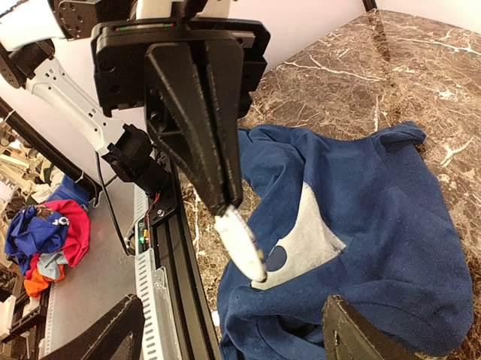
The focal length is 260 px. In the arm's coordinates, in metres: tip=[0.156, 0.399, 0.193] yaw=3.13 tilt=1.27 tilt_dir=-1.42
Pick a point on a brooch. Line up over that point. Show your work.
Brooch: at (242, 246)
Going straight down, the gripper lands at: (308, 342)
Offset right in the image ≈ 0.007 m, after correcting for the viewing angle (in raw pixels, the point is left of the landing spot)
Offset up in the image ≈ 0.025 m
Image right, in the arm's axes = (cos(yaw), sin(yaw)) = (cos(3.13), sin(3.13)) = (-1.000, 0.012)
Image up, in the arm's axes = (-sin(yaw), cos(yaw)) = (-0.012, -1.000)
Move = offset right · image right + offset up · image up = 0.007 · (-1.000, 0.012) + 0.025 · (-0.012, -1.000) = (-0.007, -0.025) m
Target = tip + move = (0.156, 0.399) + (-0.007, -0.025) = (0.149, 0.374) m
Length of the move = √((-0.007)² + (-0.025)²) = 0.026 m
Lined up before moving (within 0.02 m)? 0.026 ≥ 0.02, so no
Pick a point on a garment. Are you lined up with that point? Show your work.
Garment: at (376, 225)
Going straight down, the gripper lands at: (308, 342)
Offset right in the image ≈ 0.083 m
Offset up in the image ≈ 0.101 m
Image right, in the arm's axes = (cos(yaw), sin(yaw)) = (cos(3.13), sin(3.13)) = (-1.000, 0.012)
Image up, in the arm's axes = (-sin(yaw), cos(yaw)) = (-0.012, -1.000)
Move = offset right · image right + offset up · image up = 0.083 · (-1.000, 0.012) + 0.101 · (-0.012, -1.000) = (-0.084, -0.100) m
Target = tip + move = (0.156, 0.399) + (-0.084, -0.100) = (0.072, 0.299) m
Length of the move = √((-0.084)² + (-0.100)²) = 0.131 m
Lined up (within 0.02 m)? 0.131 ≥ 0.02, so no
